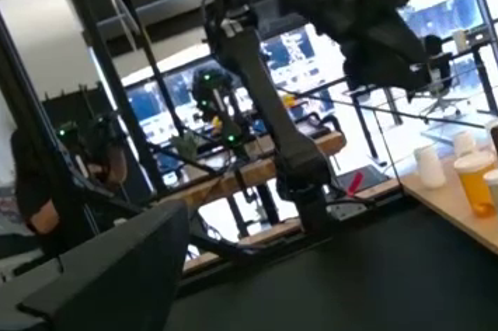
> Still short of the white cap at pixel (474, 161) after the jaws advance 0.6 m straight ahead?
no
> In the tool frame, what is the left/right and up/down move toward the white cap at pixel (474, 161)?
Move the gripper 16.9 cm to the right and 14.4 cm down.
